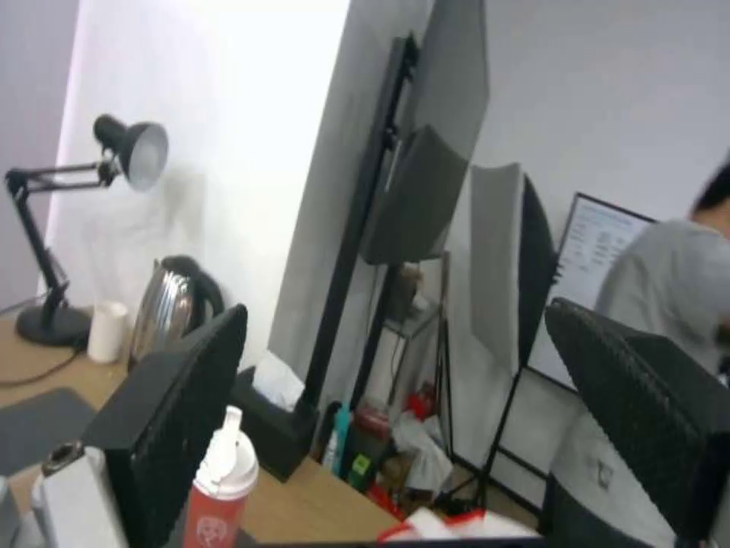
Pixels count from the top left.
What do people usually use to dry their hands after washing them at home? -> A towel
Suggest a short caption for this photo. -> Gripper above a cluttered desk
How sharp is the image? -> It is rather soft and blurry, especially toward the right side.
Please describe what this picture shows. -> A tilted view past two black gripper fingers shows a wooden desk with a lamp, a metal kettle, cups and a tissue box, with a person in grey and a whiteboard on the right.
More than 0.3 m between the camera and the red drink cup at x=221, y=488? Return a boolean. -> True
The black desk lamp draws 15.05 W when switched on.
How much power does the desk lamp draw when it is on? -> 15.05 W
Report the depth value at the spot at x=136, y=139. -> Maybe 0.83 m.
